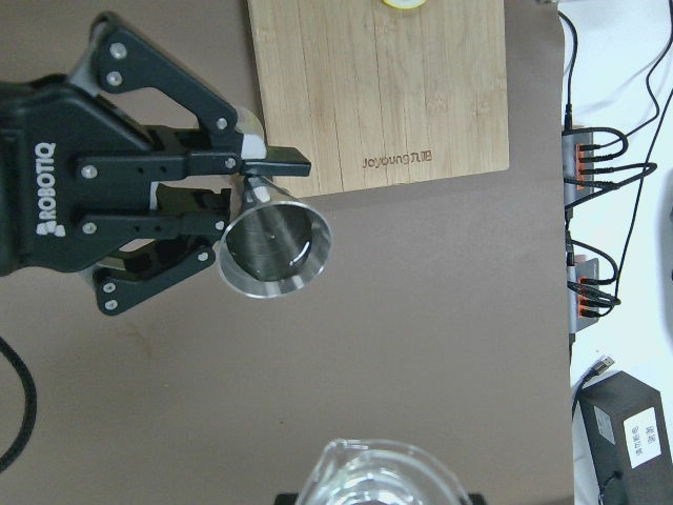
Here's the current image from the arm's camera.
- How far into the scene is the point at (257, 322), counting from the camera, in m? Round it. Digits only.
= 0.49
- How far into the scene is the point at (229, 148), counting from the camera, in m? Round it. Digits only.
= 0.21
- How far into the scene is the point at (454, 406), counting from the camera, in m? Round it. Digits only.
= 0.55
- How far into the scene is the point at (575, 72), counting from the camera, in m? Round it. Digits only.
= 0.62
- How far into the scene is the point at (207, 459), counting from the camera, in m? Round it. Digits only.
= 0.51
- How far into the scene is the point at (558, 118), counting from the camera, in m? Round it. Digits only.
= 0.51
